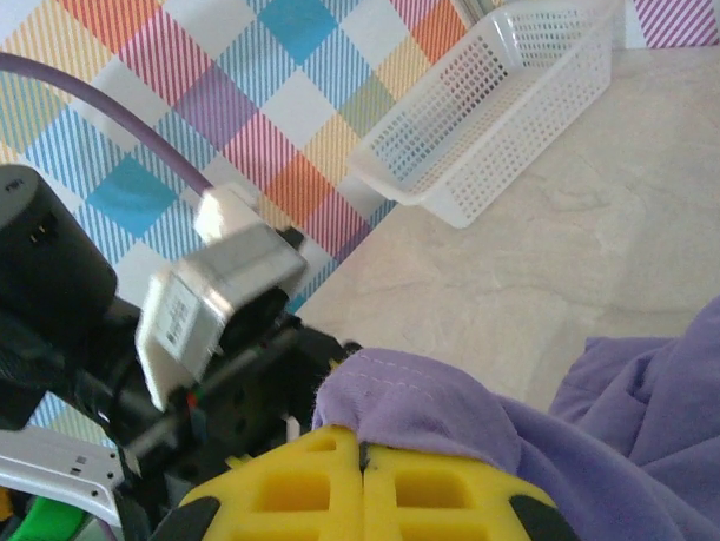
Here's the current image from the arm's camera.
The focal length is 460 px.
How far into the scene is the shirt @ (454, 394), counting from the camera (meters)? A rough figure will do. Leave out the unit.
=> 0.09
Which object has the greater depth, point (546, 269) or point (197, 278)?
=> point (546, 269)
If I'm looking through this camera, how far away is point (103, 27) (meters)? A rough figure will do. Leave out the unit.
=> 0.57
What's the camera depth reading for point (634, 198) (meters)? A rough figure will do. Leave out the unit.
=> 0.48
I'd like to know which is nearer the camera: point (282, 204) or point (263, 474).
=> point (263, 474)
